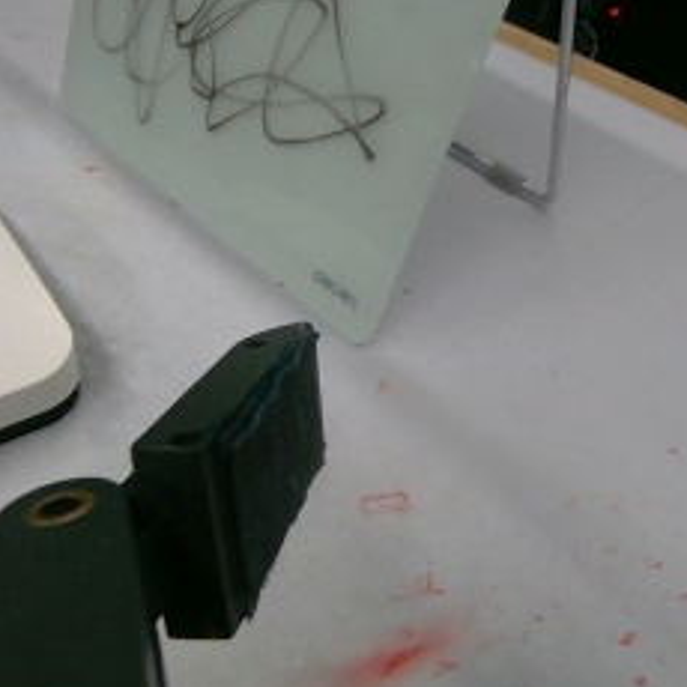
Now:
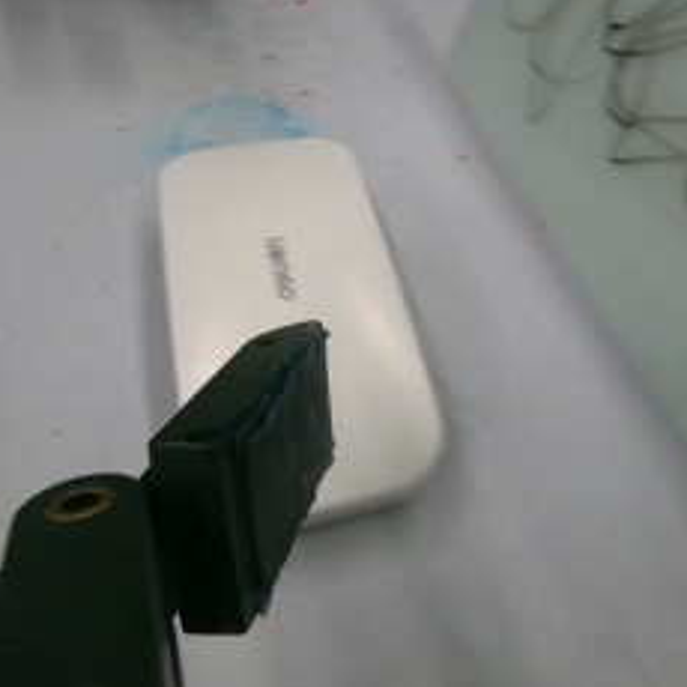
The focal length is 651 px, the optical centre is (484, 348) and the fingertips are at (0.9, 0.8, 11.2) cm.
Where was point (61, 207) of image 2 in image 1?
out of view
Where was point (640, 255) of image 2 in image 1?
[248, 193]
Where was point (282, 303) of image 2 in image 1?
out of view
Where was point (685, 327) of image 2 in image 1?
[293, 234]
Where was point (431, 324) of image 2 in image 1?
[72, 289]
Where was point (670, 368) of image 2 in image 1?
[293, 272]
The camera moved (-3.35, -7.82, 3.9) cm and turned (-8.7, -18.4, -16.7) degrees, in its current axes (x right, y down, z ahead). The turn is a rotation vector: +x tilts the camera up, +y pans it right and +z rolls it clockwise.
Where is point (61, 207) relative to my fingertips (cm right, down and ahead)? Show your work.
In image 1: out of view, so can't triangulate
Depth by eye: about 21.8 cm
Right of the camera: about -14.3 cm
Down from the camera: about -4.8 cm
From the fingertips = (right, down, depth) - fingertips = (-14.3, -4.8, 21.8) - (0.9, 0.8, 11.2) = (-15.2, -5.6, 10.6) cm
Is that point where the fingertips would close? no
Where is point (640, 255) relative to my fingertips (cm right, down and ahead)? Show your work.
In image 1: (248, 193)
Lens distortion: small
Corrected for the turn = (248, 193) rotated by (8.7, 18.4, 16.7) degrees = (526, 63)
Disparity in y = 63 - 255 = -192 px
Pixels from centre = 63 - 348 = -285 px
Depth = (focal length * move down - pixels from centre * move ahead) / disparity = (651 * (-7.82) - (-285) * 3.9) / (-192) = (-5090.82 - (-1111.5)) / (-192) = -3979.32 / (-192) = 20.7 cm
Right of the camera = (x - centre x) * depth / focal length = (640 - 484) * 20.7 / 651 = 5.0 cm
Down from the camera = (y - centre y) * depth / focal length = (255 - 348) * 20.7 / 651 = -3.0 cm
From the fingertips = (right, down, depth) - fingertips = (5.0, -3.0, 20.7) - (0.9, 0.8, 11.2) = (4.1, -3.8, 9.5) cm
Is that point where the fingertips would close? no
